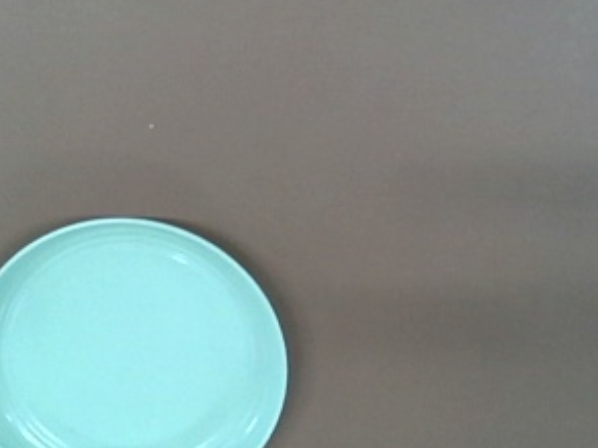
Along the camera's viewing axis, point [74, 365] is 50.2 cm out.
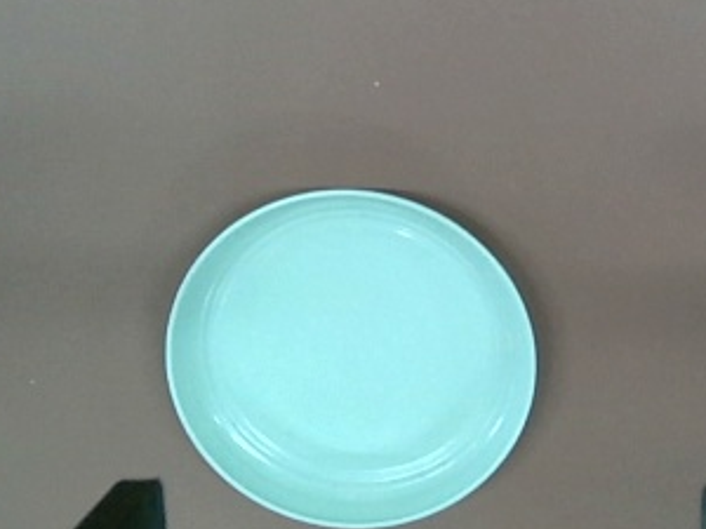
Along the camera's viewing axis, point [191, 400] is 53.0 cm out.
